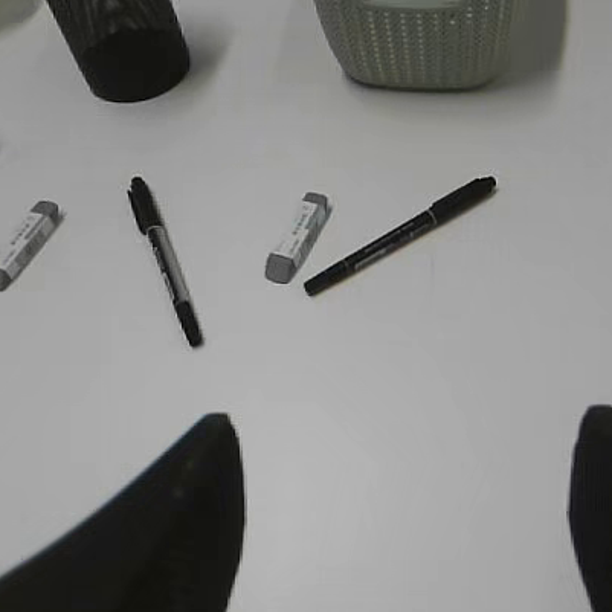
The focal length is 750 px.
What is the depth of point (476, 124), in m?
0.51
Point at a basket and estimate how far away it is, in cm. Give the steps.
Position in the image: (402, 31)
Endpoints: (325, 32), (513, 32)
Size in pixels = 513 - 325 = 188 px
Physical size ≈ 12.4 cm
Depth = focal length · physical size / size in pixels = 750 · 12.4 / 188 = 49.5 cm
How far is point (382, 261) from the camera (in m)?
0.44
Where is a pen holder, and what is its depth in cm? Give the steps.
Position in the image: (116, 19)
Endpoints: (69, 46), (171, 5)
Size in pixels = √((171 - 69)² + (46 - 5)²) = 110 px
Physical size ≈ 7.5 cm
Depth = focal length · physical size / size in pixels = 750 · 7.5 / 110 = 51.1 cm
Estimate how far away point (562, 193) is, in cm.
46.5
